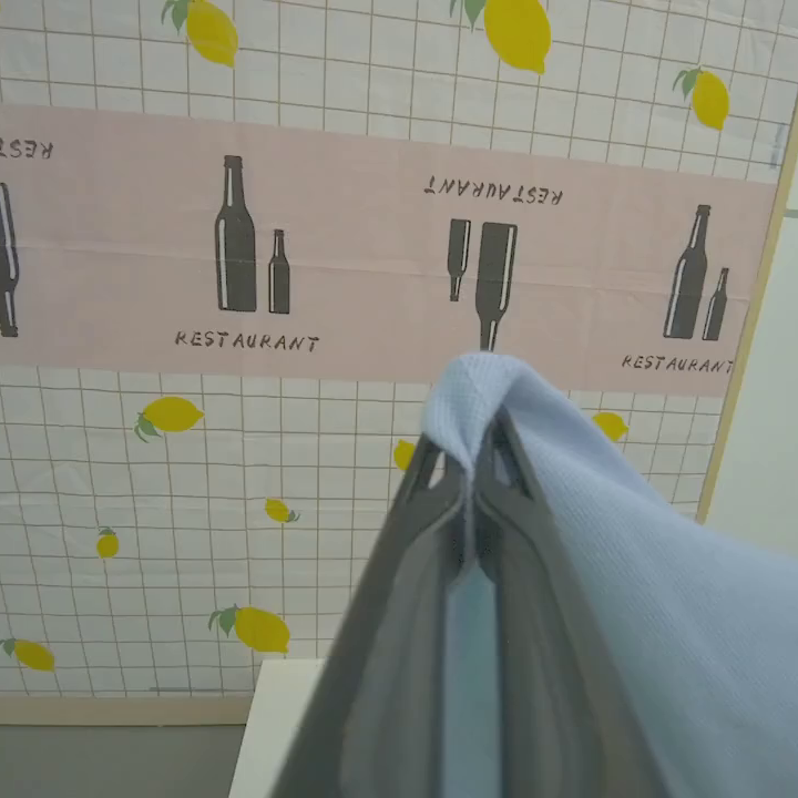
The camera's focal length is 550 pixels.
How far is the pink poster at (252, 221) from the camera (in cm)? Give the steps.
Physical span ≈ 28.0 cm
Opposite edges: (245, 374), (258, 125)
Span in pixels = √((258 - 245)² + (374 - 125)²) = 249 px
Distance from the camera = focal length × physical span / span in pixels = 550 × 28.0 / 249 = 61.8 cm
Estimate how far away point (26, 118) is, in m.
0.550
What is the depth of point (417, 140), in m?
0.606
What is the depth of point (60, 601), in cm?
73.3
